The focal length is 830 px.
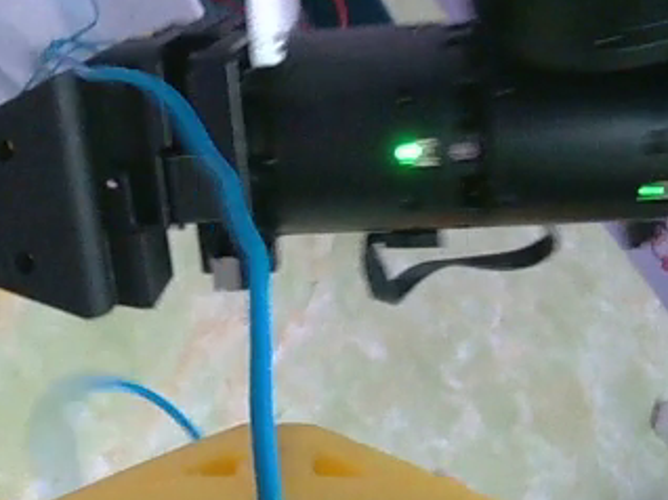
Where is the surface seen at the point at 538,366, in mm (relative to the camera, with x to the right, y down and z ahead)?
(145, 81, 616)

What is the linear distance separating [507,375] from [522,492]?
3.10 inches

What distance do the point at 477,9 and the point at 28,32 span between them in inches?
14.28

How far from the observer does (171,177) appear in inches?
7.44

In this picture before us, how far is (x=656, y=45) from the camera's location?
176 millimetres

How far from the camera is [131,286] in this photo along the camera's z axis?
198mm

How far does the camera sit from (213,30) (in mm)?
206

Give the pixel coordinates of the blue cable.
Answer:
(261, 368)

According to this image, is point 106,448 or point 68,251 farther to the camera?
point 106,448

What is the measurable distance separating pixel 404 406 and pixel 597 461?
0.561 ft

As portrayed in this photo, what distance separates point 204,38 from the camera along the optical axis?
0.199 metres

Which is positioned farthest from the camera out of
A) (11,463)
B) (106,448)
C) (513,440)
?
(513,440)

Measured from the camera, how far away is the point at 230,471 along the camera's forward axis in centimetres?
8.2

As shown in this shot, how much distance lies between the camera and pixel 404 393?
0.527m

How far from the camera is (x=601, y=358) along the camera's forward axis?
66.4 centimetres

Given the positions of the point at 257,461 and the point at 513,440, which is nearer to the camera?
the point at 257,461

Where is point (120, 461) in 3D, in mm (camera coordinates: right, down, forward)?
(-102, 100, 399)
